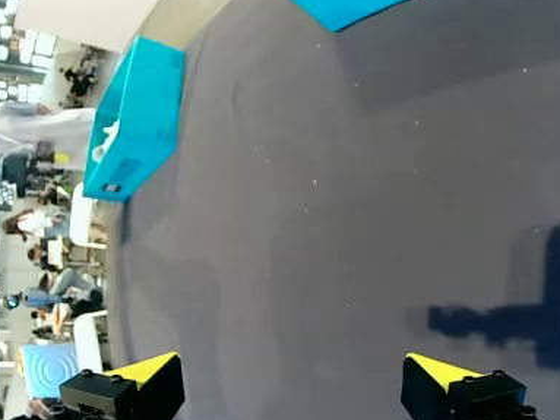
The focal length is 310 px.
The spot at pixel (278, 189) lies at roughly 386 mm from the camera.
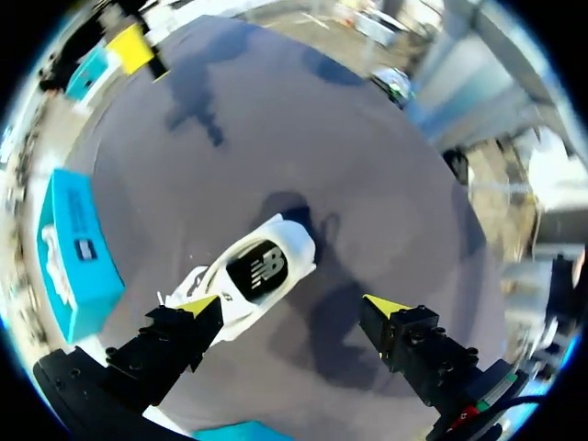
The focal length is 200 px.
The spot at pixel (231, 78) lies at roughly 295 mm from the camera.
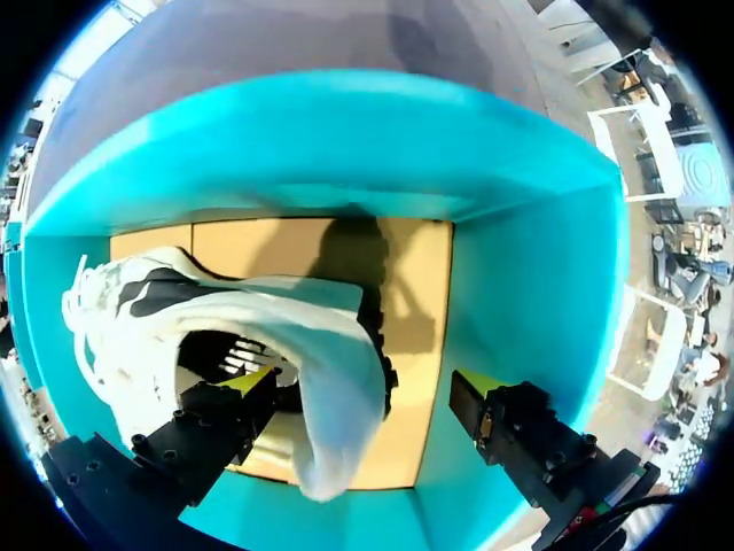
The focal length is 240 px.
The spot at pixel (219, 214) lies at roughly 136 mm from the camera.
